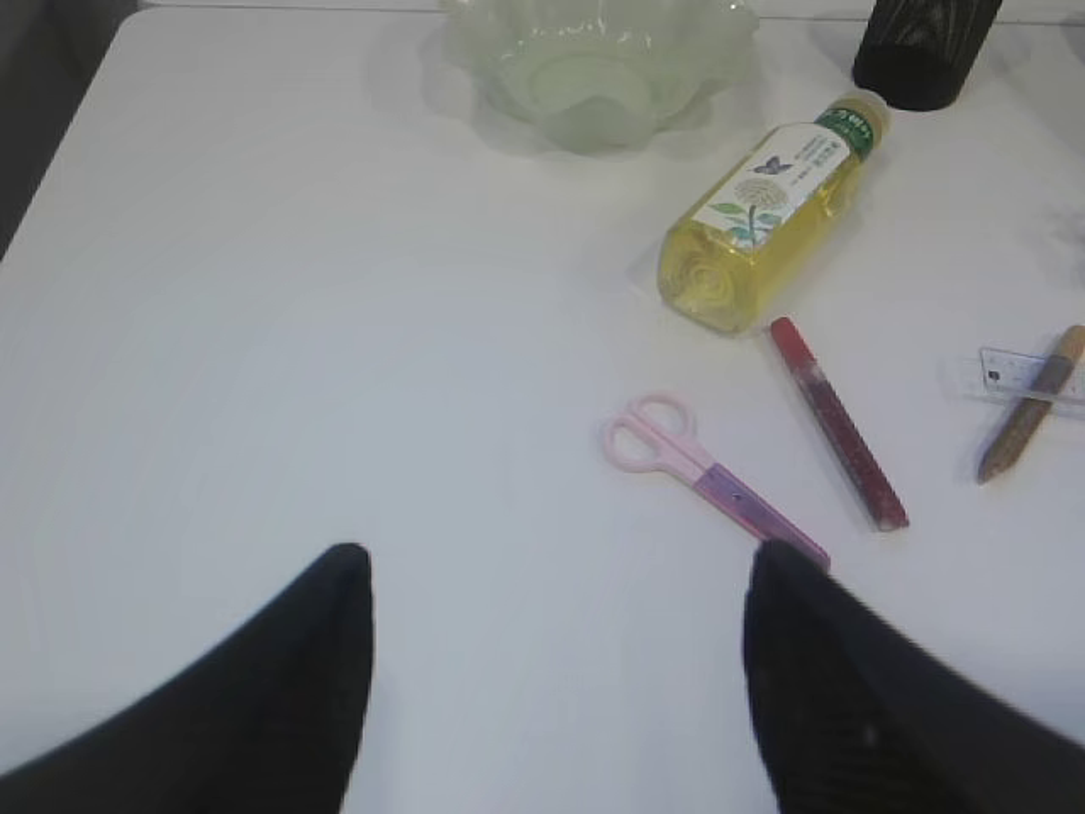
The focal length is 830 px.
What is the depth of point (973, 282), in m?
0.501
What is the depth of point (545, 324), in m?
0.467
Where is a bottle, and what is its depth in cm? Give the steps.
Position in the image: (748, 236)
Edge pixels: (736, 168), (821, 241)
Size in pixels = √((821 − 736)² + (241 − 168)²) = 112 px
Actual size ≈ 6.3 cm
Distance from the camera = focal length × actual size ÷ size in pixels = 830 × 6.3 ÷ 112 = 46.7 cm
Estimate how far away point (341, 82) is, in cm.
60.6
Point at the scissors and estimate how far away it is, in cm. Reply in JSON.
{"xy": [675, 453], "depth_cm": 41.2}
